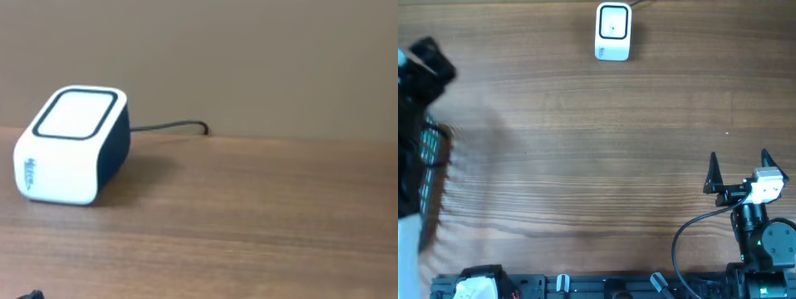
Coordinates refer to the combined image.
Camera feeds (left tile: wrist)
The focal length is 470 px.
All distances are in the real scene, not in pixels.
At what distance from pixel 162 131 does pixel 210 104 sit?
0.081 meters

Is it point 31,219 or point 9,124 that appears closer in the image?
point 31,219

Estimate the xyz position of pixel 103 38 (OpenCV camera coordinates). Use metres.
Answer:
(-0.118, -0.142, 0.620)

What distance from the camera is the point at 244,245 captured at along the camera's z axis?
42.0 cm

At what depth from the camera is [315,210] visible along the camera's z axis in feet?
1.524

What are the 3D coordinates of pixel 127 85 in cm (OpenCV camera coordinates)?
(-9.2, -8.5, 64.2)

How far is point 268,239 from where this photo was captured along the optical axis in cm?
42.7

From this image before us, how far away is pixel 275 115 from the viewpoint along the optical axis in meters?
0.619

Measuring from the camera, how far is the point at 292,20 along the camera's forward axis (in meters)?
0.560

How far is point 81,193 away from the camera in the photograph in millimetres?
491

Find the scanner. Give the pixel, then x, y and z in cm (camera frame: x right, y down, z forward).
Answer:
(74, 145), at (-12.1, -0.4, 48.6)

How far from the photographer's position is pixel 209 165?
0.567 metres

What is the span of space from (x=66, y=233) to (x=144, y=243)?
3.00 inches

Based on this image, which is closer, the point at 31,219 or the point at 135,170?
the point at 31,219

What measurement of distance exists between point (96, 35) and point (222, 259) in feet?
1.163

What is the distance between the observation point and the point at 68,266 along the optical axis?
1.349 ft

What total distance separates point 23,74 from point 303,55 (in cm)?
37.3
